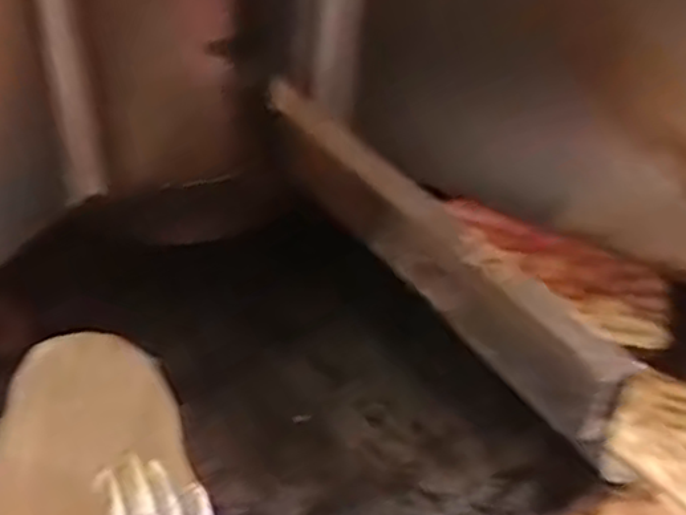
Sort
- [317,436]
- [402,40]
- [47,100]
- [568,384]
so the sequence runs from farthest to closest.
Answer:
[402,40], [317,436], [47,100], [568,384]

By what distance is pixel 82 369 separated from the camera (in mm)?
666

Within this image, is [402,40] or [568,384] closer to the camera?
[568,384]

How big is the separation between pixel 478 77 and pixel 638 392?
0.29 m

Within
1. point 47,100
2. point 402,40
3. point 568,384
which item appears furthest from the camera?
point 402,40

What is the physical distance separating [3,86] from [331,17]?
0.823 ft

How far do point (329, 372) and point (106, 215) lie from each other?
0.756 ft

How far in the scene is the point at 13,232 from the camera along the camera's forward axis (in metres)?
0.61

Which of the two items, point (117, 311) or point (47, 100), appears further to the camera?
point (117, 311)

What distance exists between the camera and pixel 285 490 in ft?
2.05

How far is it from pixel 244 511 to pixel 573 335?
0.27 meters

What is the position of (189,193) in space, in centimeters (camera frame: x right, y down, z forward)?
(-13.0, -5.3, 72.1)

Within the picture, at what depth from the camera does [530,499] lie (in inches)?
25.91

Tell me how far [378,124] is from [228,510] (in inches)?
15.58

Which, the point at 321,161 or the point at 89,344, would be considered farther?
the point at 89,344

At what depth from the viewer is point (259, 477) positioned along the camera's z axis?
2.080 ft

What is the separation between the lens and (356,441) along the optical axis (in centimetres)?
67.1

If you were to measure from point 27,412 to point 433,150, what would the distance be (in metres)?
0.43

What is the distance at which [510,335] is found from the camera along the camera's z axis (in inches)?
20.56

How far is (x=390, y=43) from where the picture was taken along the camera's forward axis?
0.79m

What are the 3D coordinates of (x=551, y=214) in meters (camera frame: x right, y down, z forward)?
(0.175, -0.035, 0.769)

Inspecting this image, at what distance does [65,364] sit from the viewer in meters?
0.67

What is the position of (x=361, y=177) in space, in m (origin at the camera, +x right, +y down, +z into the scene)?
(0.011, -0.052, 0.584)
